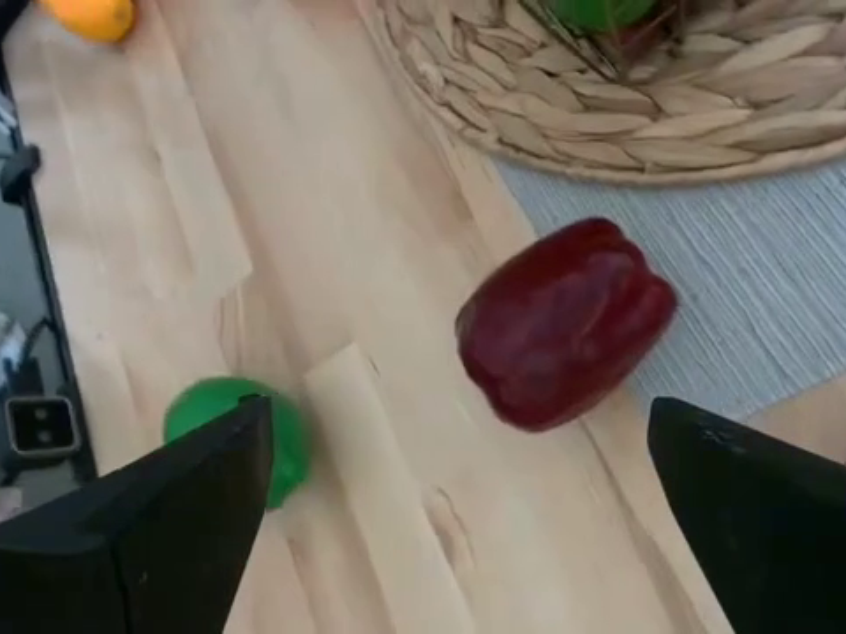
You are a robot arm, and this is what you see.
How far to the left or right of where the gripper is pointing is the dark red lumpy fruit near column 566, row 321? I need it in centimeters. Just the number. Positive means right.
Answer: +4.3
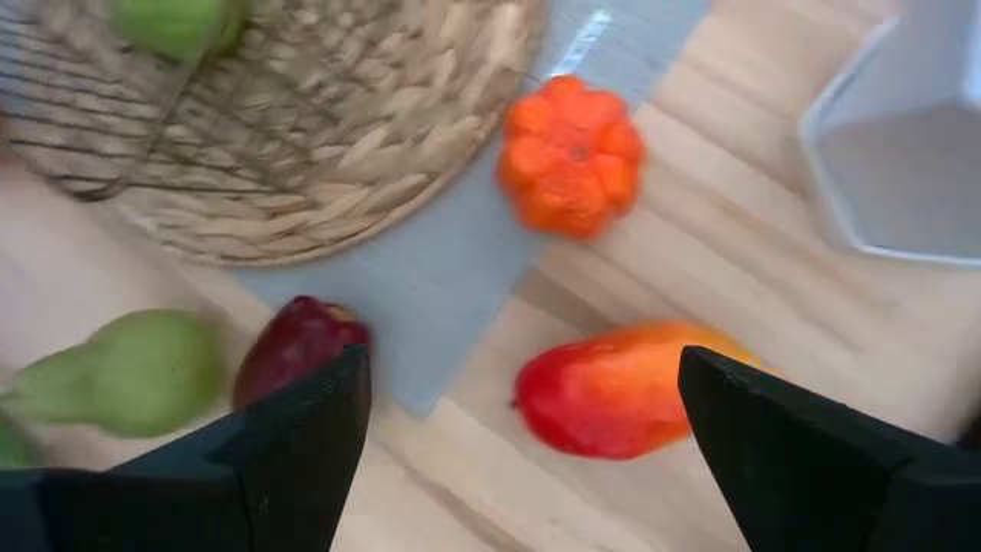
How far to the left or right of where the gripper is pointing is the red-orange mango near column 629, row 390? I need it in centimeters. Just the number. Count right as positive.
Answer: +5.5
